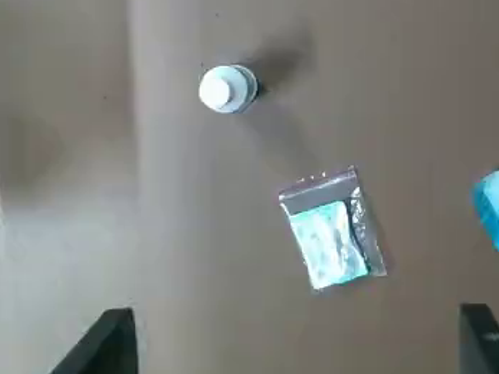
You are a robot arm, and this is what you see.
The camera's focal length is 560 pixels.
<question>Determine the lateral and vertical displacement of the end effector required to align it with the small white bottle in the end effector's frame. I need it in inches. Answer in a sentence.</question>
<answer>Move 3.6 inches to the left and 1.6 inches up to align with the small white bottle.</answer>
<question>How far in the gripper's pointing direction does the small white bottle lie beyond the fingertips, in inches? Tell me briefly.</question>
<answer>About 14.5 inches.</answer>
